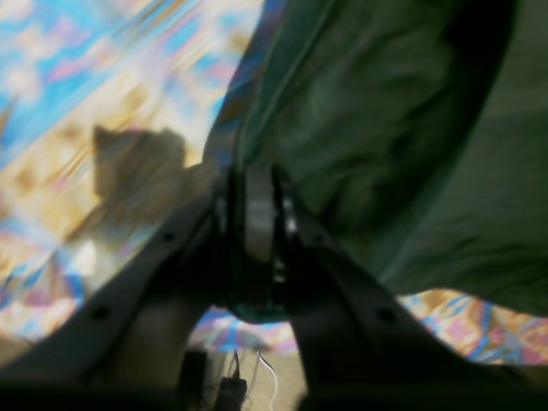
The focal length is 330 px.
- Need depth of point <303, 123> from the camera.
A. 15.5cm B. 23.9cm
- A.
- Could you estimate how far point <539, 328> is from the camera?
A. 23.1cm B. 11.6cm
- A.
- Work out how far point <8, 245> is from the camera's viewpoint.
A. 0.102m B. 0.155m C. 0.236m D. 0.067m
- B.
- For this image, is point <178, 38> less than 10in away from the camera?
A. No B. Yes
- B.
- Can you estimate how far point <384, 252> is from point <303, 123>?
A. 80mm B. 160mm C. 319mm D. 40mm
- A.
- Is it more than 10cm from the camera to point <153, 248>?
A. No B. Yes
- A.
